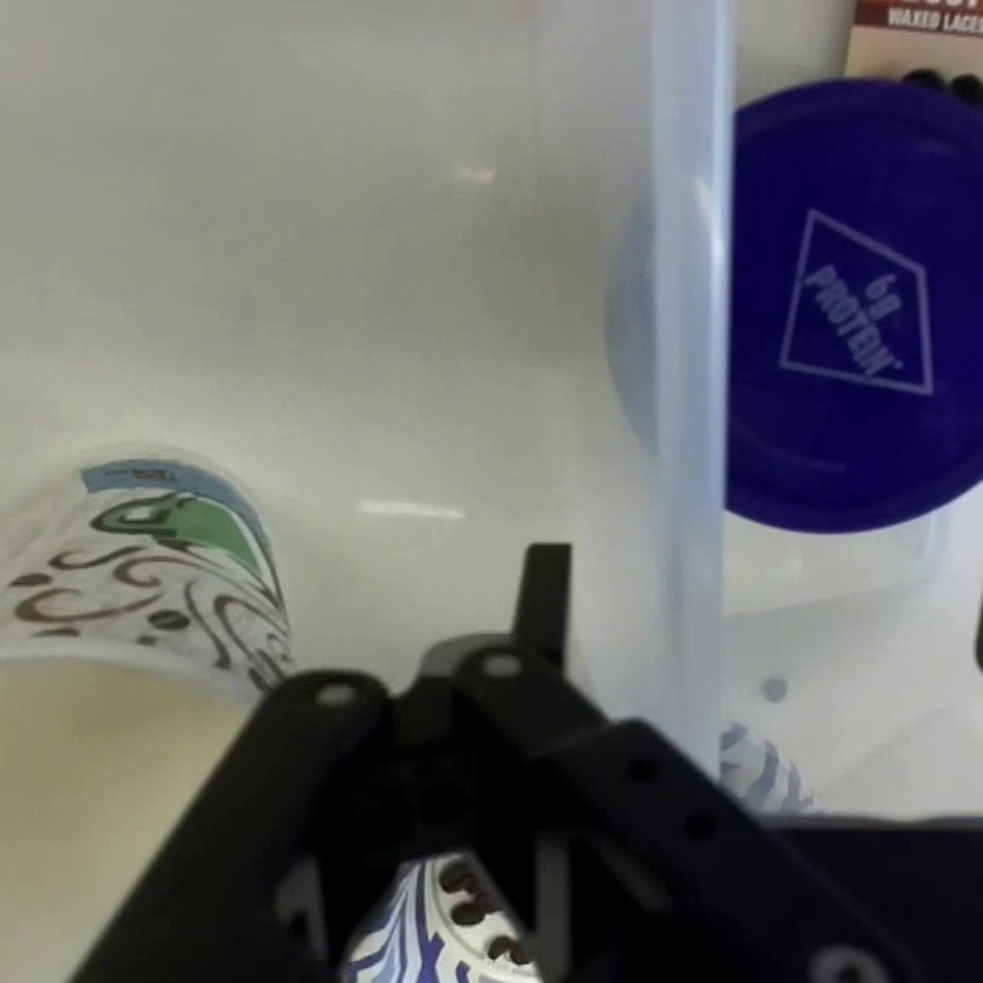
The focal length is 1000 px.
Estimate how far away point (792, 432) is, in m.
0.186
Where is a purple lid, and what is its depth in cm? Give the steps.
Position in the image: (903, 271)
Edge pixels: (898, 521), (908, 86)
Span in the image = sqrt((908 - 898)^2 + (521 - 86)^2) = 435 px
Physical span ≈ 7.5 cm
Distance from the camera = focal length * physical span / span in the image = 1000 * 7.5 / 435 = 17.2 cm
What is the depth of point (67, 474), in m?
0.235
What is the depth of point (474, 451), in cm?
26.5
